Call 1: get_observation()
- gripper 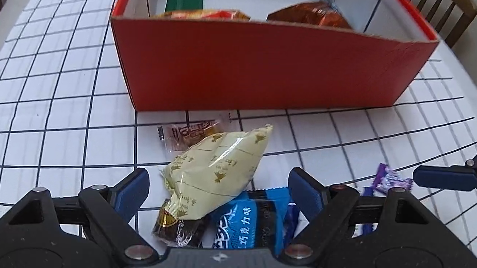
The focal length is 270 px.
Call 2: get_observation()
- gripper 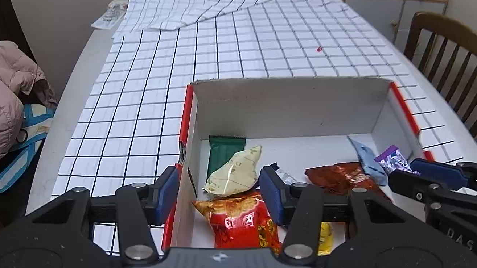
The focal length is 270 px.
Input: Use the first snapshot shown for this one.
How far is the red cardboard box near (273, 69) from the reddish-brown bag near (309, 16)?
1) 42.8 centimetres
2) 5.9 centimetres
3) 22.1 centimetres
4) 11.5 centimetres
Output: 4
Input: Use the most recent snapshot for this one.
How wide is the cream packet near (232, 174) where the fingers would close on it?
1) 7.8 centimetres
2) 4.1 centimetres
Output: 2
